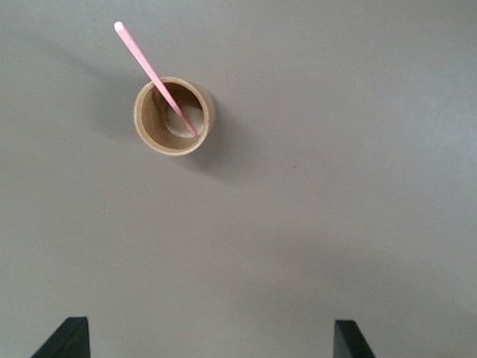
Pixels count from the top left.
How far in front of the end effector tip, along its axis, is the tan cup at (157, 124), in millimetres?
Roughly 363 mm.

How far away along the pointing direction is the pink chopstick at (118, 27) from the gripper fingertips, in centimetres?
The pink chopstick at (118, 27): 20.2 cm.

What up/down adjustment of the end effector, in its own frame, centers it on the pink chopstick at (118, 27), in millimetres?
Shift 162 mm up.

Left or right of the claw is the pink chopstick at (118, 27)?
Looks like left.

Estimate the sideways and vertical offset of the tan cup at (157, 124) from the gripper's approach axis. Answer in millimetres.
It's 91 mm left and 84 mm up in the gripper's frame.

